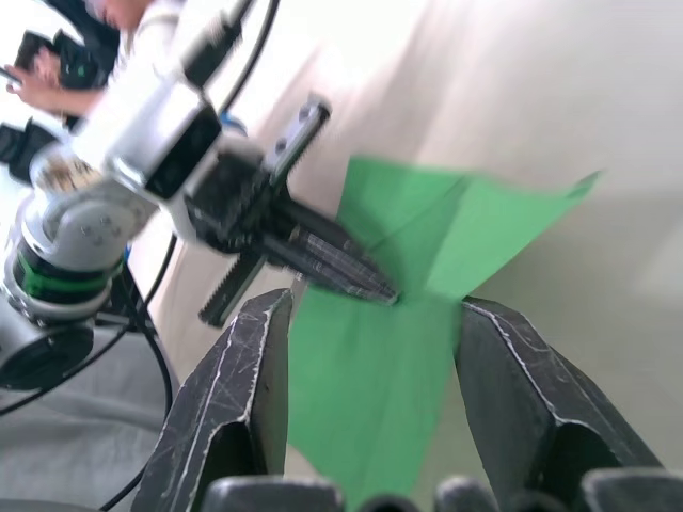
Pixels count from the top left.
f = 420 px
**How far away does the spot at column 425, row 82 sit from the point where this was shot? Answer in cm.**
Roughly 20.7 centimeters.

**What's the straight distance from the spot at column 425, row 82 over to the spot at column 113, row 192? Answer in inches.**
~6.7 inches

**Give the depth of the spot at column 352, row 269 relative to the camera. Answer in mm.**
Estimated at 168 millimeters.

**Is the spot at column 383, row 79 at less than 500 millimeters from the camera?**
Yes.

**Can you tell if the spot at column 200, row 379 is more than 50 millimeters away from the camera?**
Yes.

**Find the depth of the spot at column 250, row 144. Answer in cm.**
18.8 centimeters or so.

